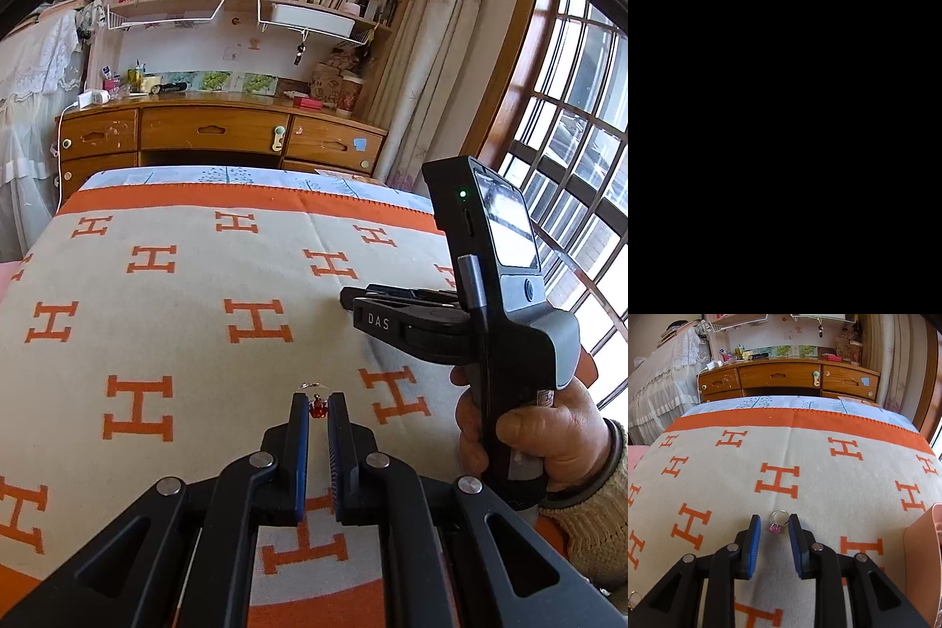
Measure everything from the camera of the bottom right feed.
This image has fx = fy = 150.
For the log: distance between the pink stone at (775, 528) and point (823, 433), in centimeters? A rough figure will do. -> Just about 16 centimeters.
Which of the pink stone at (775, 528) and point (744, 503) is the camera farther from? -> Point (744, 503) is more distant.
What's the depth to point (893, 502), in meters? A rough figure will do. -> About 0.13 meters.
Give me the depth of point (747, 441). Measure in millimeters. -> 213 millimeters or so.
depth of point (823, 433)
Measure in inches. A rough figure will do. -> I'd estimate 9 inches.
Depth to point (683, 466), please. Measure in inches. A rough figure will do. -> It's about 7 inches away.
